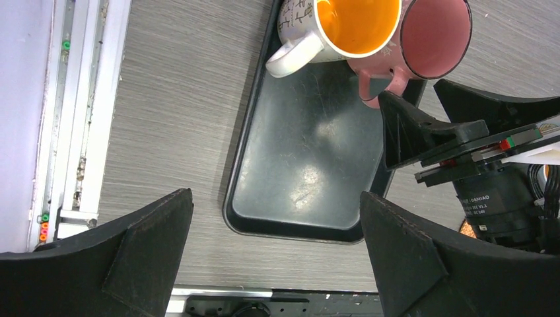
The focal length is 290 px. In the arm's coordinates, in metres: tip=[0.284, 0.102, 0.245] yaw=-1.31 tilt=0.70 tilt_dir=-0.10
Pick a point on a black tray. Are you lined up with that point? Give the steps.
Black tray: pixel (308, 162)
Where the gripper would land, going straight down: (225, 134)
Error right in the picture ≈ 0.115 m
Error up in the picture ≈ -0.044 m
Picture right, in the arm's axes = (cos(yaw), sin(yaw)) = (cos(-1.31), sin(-1.31)) = (0.258, -0.966)
Picture up, in the arm's axes = (-sin(yaw), cos(yaw)) = (0.966, 0.258)
Move = error right · picture right + error up · picture up = 0.115 · (0.258, -0.966) + (-0.044) · (0.966, 0.258) = (-0.013, -0.122) m
New position = tip + move = (0.284, 0.102) + (-0.013, -0.122) = (0.271, -0.020) m
Length of the move = √((-0.013)² + (-0.122)²) = 0.123 m
Lined up (within 0.02 m)? 0.123 ≥ 0.02, so no
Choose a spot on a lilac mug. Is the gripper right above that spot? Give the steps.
Lilac mug: pixel (422, 53)
Where the gripper would land, going straight down: (225, 134)
Error right in the picture ≈ 0.225 m
Error up in the picture ≈ 0.099 m
Picture right, in the arm's axes = (cos(yaw), sin(yaw)) = (cos(-1.31), sin(-1.31)) = (0.258, -0.966)
Picture up, in the arm's axes = (-sin(yaw), cos(yaw)) = (0.966, 0.258)
Move = error right · picture right + error up · picture up = 0.225 · (0.258, -0.966) + 0.099 · (0.966, 0.258) = (0.154, -0.192) m
New position = tip + move = (0.284, 0.102) + (0.154, -0.192) = (0.438, -0.090) m
Length of the move = √(0.154² + (-0.192)²) = 0.246 m
Lined up (within 0.02 m)? 0.246 ≥ 0.02, so no
